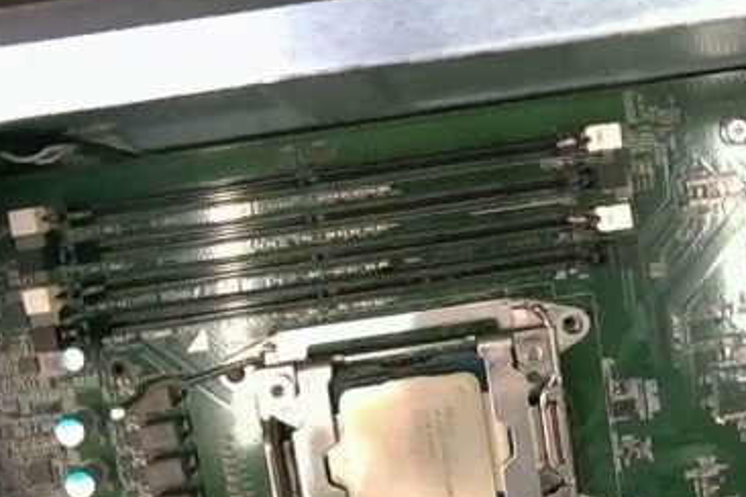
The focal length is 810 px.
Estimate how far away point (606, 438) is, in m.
0.231
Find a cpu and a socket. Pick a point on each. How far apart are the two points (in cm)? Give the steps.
Cpu: at (416, 447), depth ≈ 22.1 cm
Socket: at (296, 459), depth ≈ 22.3 cm
Gap across the image ≈ 3.4 cm
Depth gap = 22.3 - 22.1 = 0.2 cm
Distance = sqrt(gap across the image^2 + depth gap^2) = sqrt(3.4^2 + 0.2^2) = 3.4 cm
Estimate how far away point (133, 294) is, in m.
0.222
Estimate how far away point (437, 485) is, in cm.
22.2
